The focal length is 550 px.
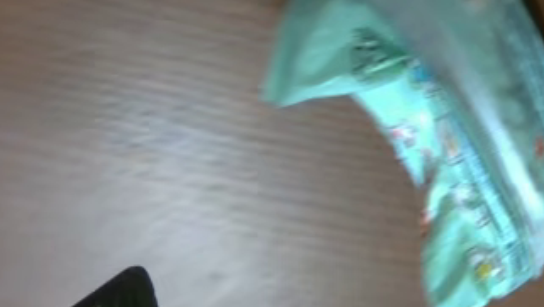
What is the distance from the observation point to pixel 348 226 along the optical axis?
7.39 inches

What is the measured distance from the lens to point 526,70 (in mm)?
139

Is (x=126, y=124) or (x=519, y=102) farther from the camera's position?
(x=126, y=124)

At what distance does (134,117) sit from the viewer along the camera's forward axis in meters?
0.178

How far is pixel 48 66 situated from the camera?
173mm

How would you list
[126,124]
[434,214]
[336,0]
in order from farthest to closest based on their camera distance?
[126,124], [434,214], [336,0]

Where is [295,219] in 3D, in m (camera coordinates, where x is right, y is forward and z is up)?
(0.009, 0.188, -0.022)

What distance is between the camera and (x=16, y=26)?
16.9 cm

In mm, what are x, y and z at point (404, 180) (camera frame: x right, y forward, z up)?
(44, 180, -9)

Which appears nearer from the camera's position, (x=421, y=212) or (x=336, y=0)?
(x=336, y=0)

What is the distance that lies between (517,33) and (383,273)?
9.7 centimetres

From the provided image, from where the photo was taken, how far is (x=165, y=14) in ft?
0.542

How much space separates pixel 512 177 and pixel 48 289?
0.155m

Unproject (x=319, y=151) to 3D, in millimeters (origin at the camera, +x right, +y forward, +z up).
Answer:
(16, 178, 1)

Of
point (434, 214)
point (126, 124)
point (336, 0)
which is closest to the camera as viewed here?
point (336, 0)

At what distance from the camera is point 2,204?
7.51 inches

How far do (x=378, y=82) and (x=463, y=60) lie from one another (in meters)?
0.022

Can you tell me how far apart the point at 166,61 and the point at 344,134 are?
5.9cm

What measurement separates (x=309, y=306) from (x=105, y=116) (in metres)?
0.094

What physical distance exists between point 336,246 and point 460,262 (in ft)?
0.171

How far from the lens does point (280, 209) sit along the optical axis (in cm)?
18.7

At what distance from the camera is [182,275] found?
19.8cm

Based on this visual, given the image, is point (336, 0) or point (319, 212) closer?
point (336, 0)
